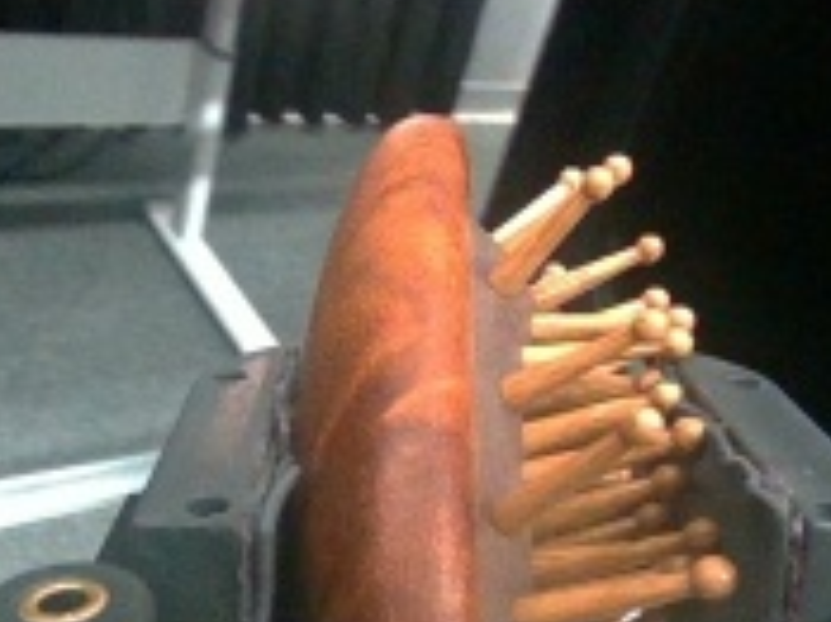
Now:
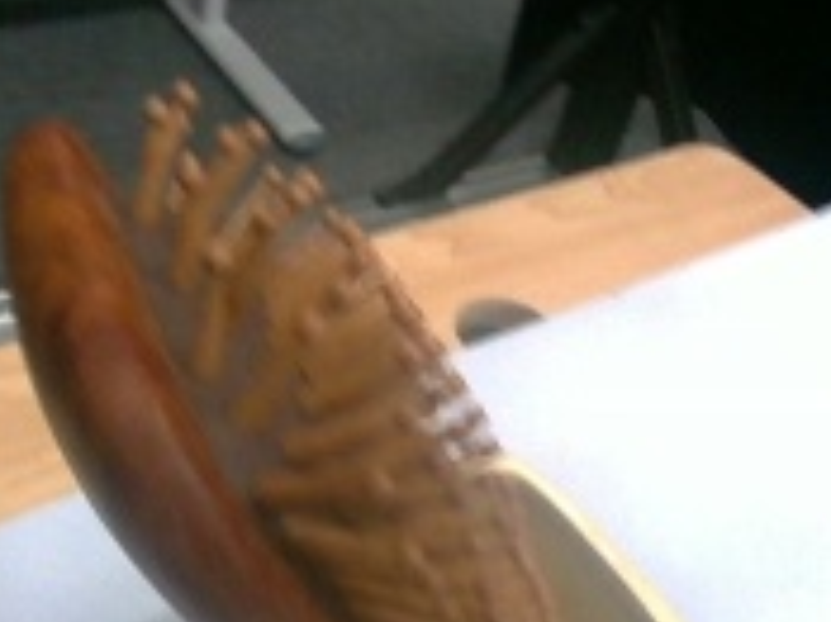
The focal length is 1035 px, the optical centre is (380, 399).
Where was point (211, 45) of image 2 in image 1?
[186, 260]
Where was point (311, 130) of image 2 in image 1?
[268, 347]
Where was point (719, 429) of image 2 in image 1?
out of view
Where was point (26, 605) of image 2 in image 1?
out of view
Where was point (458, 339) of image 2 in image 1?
out of view
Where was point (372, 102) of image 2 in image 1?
hidden
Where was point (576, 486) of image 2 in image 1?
out of view
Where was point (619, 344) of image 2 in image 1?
out of view
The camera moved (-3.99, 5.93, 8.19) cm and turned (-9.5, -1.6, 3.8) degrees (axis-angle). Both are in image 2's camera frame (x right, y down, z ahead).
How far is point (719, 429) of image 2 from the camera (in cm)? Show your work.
In image 1: out of view, so can't triangulate
Estimated depth ≈ 43.1 cm
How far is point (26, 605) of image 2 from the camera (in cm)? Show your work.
In image 1: out of view, so can't triangulate
Estimated depth ≈ 31.9 cm
